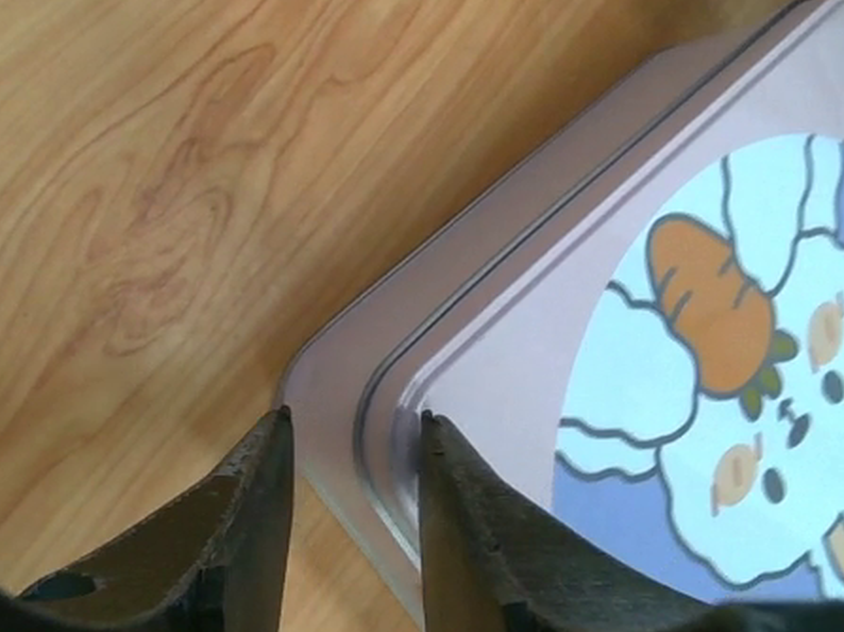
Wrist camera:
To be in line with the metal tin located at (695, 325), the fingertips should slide 7.6 centimeters to the right.
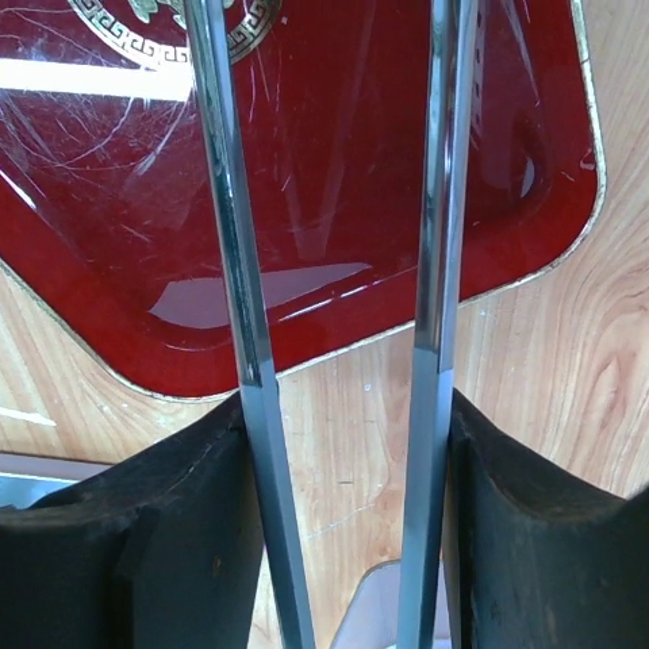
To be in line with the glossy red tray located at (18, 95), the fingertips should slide 8.8 centimeters to the left.
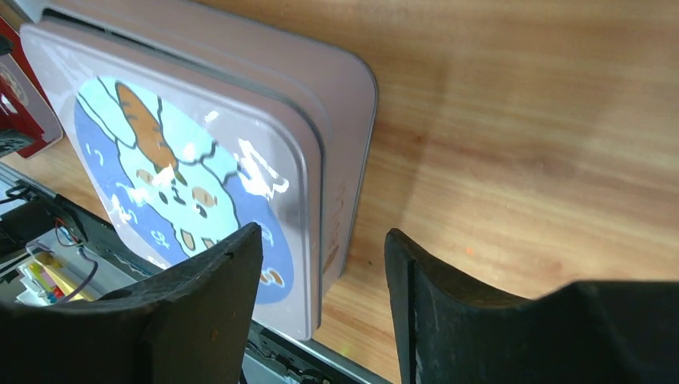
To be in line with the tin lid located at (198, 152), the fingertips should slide 5.6 centimeters to the left.
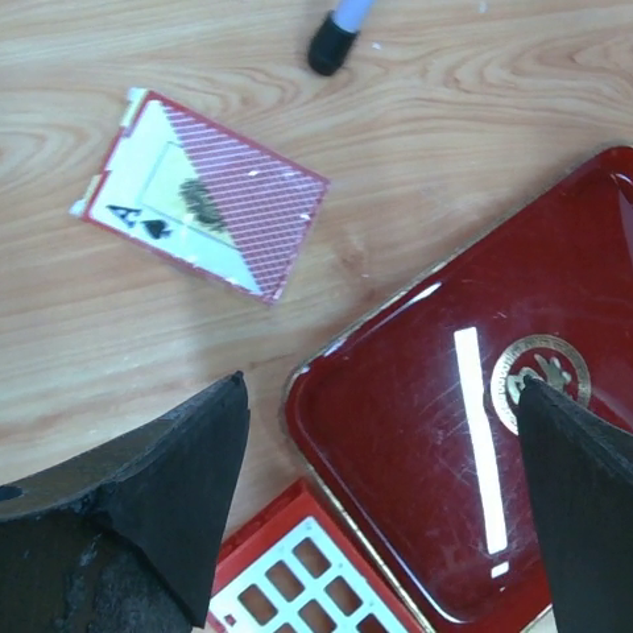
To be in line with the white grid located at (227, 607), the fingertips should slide 6.4 centimeters to the left.
